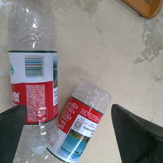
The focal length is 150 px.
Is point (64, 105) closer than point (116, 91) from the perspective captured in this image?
Yes

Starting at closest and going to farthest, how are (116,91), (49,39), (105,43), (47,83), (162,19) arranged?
(47,83), (49,39), (105,43), (116,91), (162,19)

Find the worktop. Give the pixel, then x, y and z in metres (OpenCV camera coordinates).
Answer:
[133, 50], at (0.116, -0.069, 0.336)

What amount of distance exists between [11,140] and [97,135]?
0.793ft

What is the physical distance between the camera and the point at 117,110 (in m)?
0.13

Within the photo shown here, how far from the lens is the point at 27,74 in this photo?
0.549 ft

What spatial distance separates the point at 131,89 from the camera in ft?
1.17

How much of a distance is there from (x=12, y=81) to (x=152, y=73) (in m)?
0.34

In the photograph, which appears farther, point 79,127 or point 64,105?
point 64,105

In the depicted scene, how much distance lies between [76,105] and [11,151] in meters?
0.12

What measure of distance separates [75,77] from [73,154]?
0.419 ft

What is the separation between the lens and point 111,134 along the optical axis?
13.64 inches

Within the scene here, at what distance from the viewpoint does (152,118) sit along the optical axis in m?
0.42

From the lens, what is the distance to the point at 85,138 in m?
0.23

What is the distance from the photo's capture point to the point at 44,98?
0.18 metres

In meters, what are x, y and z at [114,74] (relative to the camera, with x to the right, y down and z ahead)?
(0.070, -0.015, 0.318)

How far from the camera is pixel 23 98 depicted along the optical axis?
0.565 ft

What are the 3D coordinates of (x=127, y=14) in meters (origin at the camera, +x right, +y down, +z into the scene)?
(0.095, -0.139, 0.308)
